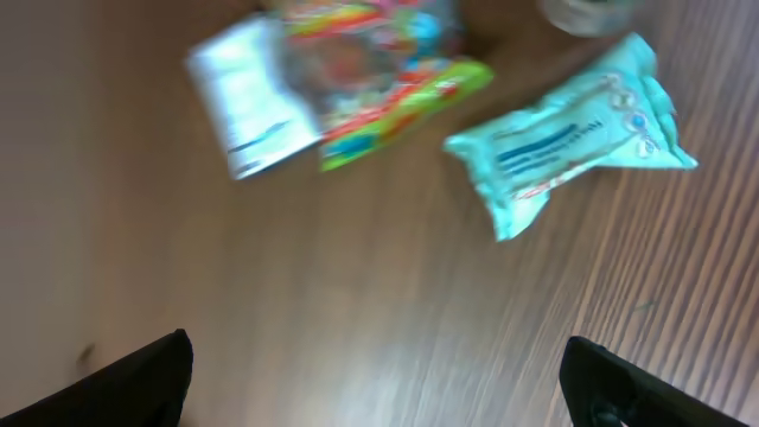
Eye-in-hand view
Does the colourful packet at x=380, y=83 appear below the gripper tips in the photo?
No.
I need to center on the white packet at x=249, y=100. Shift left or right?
Left.
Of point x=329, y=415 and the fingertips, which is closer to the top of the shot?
The fingertips.
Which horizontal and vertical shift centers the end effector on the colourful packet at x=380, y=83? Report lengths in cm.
Right 0.2 centimeters and up 4.0 centimeters.
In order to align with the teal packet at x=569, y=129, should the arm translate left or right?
Right.
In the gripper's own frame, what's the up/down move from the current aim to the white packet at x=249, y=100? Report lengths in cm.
Up 2.2 centimeters.
